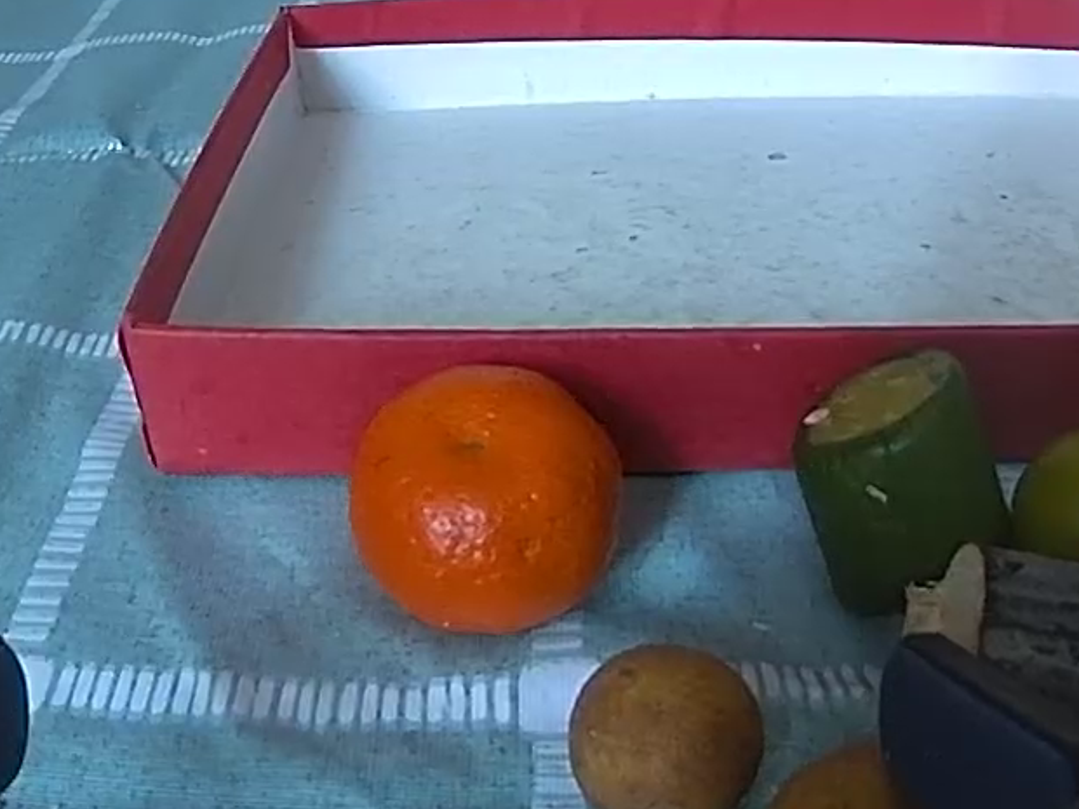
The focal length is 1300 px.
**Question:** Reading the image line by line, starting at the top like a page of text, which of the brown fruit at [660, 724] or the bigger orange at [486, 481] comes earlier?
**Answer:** the bigger orange

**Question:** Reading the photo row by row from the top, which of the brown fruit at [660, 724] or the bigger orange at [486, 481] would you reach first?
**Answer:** the bigger orange

